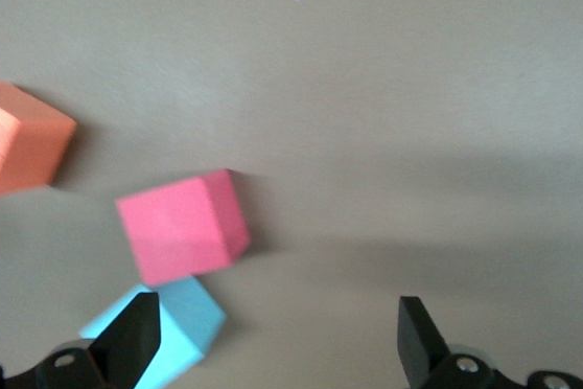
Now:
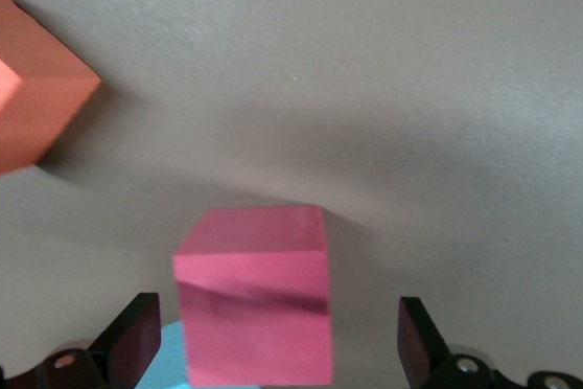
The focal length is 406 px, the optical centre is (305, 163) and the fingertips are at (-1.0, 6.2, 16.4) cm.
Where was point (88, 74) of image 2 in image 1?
[67, 119]
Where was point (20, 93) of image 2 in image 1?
[22, 130]
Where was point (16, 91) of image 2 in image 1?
[19, 129]
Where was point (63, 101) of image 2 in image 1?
[52, 136]
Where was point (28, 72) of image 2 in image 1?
[25, 117]
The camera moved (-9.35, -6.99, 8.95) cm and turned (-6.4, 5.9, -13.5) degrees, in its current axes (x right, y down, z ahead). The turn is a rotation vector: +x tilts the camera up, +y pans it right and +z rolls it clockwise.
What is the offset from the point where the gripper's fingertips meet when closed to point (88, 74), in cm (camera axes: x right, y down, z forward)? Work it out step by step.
In image 1: (67, 119)
Lens distortion: small
With the camera's turn undone = (67, 119) rotated by (6.4, -5.9, 13.5) degrees = (24, 3)
Shift in y = 3 - 74 = -71 px
Pixels from centre = 3 - 163 = -160 px
Depth = (focal length × move down - pixels from centre × move ahead) / shift = (406 × (-6.99) - (-160) × 8.95) / (-71) = (-2837.94 - (-1432)) / (-71) = -1405.94 / (-71) = 19.8 cm
Right of the camera = (x - centre x) × depth / focal length = (88 - 305) × 19.8 / 406 = -10.6 cm
Down from the camera = (y - centre y) × depth / focal length = (74 - 163) × 19.8 / 406 = -4.3 cm
From the fingertips = (right, down, depth) - fingertips = (-10.6, -4.3, 19.8) - (-1.0, 6.2, 16.4) = (-9.6, -10.5, 3.4) cm
Between the fingers? no
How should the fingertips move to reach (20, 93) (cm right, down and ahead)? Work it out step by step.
In image 1: (22, 130)
Lens distortion: small
With the camera's turn undone = (22, 130) rotated by (6.4, -5.9, 13.5) degrees = (-30, 1)
Shift in y = 1 - 93 = -92 px
Pixels from centre = 1 - 163 = -162 px
Depth = (focal length × move down - pixels from centre × move ahead) / shift = (406 × (-6.99) - (-162) × 8.95) / (-92) = (-2837.94 - (-1449.9)) / (-92) = -1388.04 / (-92) = 15.1 cm
Right of the camera = (x - centre x) × depth / focal length = (20 - 305) × 15.1 / 406 = -10.6 cm
Down from the camera = (y - centre y) × depth / focal length = (93 - 163) × 15.1 / 406 = -2.6 cm
From the fingertips = (right, down, depth) - fingertips = (-10.6, -2.6, 15.1) - (-1.0, 6.2, 16.4) = (-9.6, -8.8, -1.3) cm
Between the fingers? no
